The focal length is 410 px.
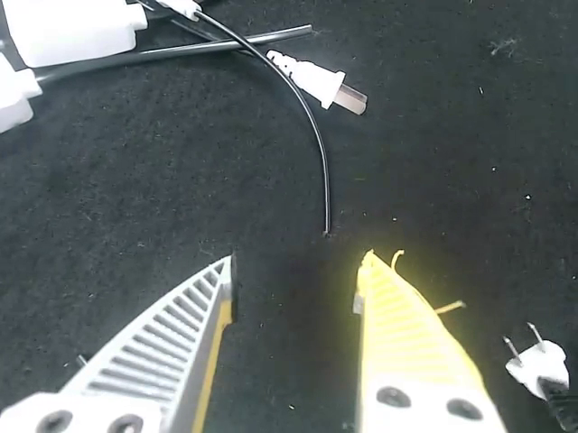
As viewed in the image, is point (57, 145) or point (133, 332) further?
point (57, 145)

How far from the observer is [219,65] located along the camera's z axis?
204 mm

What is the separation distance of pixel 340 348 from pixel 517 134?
0.481 ft

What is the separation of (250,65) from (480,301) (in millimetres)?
159

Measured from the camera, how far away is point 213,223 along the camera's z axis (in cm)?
18.5

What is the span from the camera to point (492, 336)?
191 mm

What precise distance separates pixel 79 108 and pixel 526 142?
0.22 meters

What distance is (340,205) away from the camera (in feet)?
0.64

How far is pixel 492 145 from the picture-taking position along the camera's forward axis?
0.705 ft

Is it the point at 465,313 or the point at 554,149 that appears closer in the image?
the point at 465,313

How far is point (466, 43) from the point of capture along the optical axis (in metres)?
0.23

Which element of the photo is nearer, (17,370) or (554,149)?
(17,370)

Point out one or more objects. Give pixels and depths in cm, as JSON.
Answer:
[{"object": "white plug", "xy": [316, 86], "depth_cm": 19.3}]

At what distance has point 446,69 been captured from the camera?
0.729 feet

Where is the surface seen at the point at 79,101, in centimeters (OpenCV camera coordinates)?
(-9.1, -5.0, 18.9)

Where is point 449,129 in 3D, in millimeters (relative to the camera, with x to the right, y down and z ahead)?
(88, -42, 214)

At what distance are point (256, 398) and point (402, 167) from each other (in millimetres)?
126

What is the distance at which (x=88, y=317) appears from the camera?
0.17m
